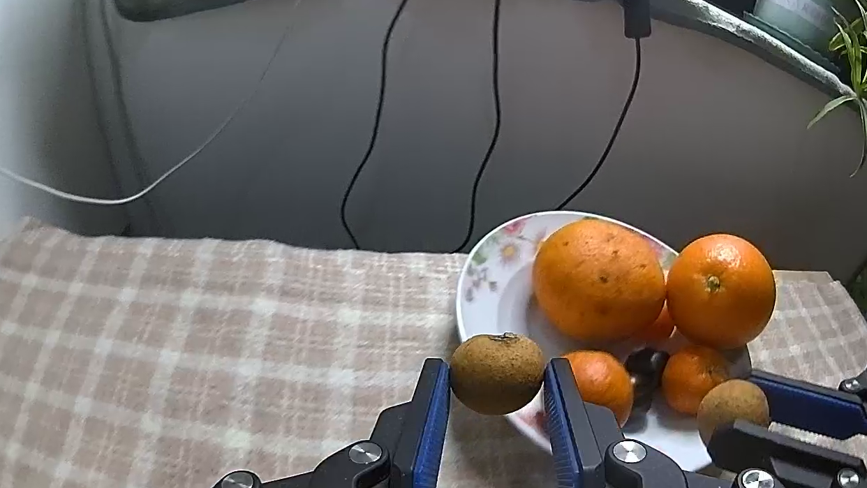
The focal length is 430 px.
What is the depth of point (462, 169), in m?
0.387
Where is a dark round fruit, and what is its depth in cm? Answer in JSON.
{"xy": [646, 363], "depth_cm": 21.8}
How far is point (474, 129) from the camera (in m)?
0.359
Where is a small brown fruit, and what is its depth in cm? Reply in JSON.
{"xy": [497, 373], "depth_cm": 11.2}
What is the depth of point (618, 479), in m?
0.073
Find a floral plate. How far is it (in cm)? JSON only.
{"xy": [488, 286], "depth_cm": 22.7}
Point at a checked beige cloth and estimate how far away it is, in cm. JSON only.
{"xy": [190, 355], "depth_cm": 17.5}
